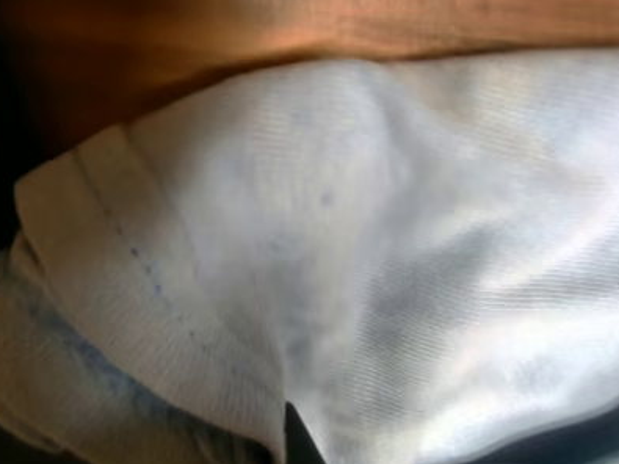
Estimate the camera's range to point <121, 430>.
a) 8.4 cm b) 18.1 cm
a
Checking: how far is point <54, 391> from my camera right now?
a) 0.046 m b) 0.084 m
b
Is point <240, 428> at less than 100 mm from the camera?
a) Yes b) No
a
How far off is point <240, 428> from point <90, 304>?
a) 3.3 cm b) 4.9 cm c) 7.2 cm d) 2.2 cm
a
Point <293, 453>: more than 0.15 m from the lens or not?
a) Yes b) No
b
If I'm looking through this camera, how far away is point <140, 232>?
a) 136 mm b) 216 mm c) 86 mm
c
